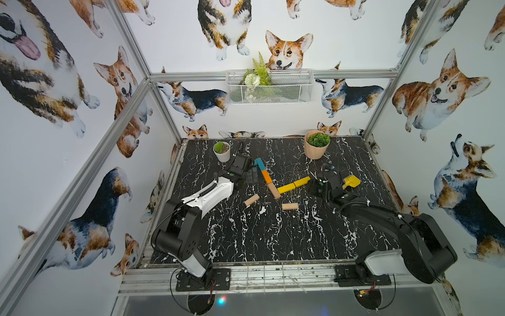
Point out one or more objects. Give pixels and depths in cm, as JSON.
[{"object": "orange block", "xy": [267, 178], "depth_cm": 104.3}, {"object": "small green plant", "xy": [218, 146], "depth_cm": 105.3}, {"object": "green succulent plant", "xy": [318, 139], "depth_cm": 106.4}]
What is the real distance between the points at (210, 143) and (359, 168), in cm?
88.6
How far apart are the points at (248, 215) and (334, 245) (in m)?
0.396
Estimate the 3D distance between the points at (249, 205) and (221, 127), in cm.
54.3
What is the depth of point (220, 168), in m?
1.100
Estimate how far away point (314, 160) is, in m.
1.132
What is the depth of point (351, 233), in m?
0.869
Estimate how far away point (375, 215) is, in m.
0.540
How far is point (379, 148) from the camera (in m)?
1.162
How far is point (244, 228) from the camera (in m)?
0.881
